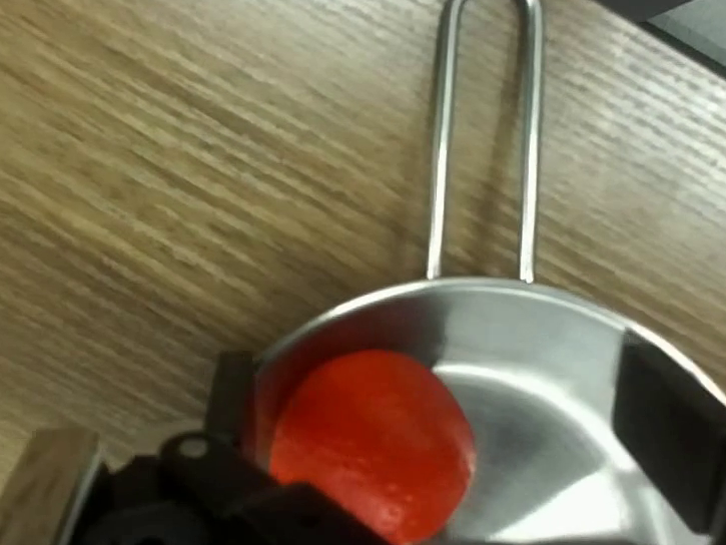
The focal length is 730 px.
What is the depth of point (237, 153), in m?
0.173
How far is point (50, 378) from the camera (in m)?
0.183
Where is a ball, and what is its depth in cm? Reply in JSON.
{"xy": [373, 447], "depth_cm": 16.0}
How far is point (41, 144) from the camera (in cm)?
17.2
